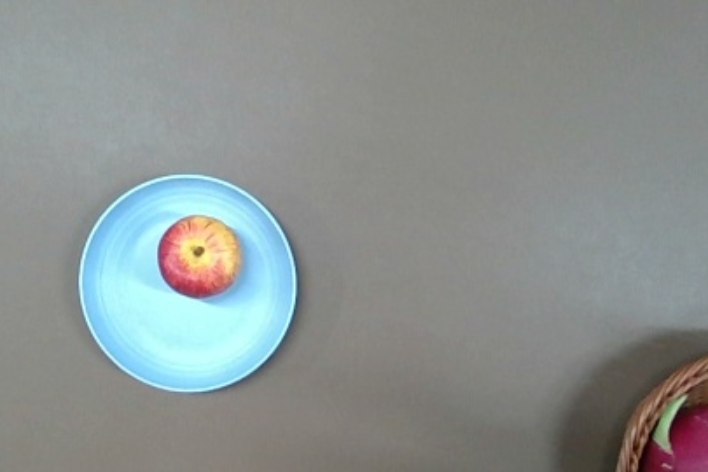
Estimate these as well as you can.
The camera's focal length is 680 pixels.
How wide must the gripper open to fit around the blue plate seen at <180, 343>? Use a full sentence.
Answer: The real-world width of the blue plate seen at <180, 343> is close to 0.198 meters.
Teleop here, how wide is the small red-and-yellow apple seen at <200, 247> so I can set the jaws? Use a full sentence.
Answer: The physical width of the small red-and-yellow apple seen at <200, 247> comes out to 0.070 meters.
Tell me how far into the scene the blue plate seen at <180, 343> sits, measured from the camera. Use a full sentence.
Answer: As far as I can tell, the blue plate seen at <180, 343> is 0.636 meters from the camera.
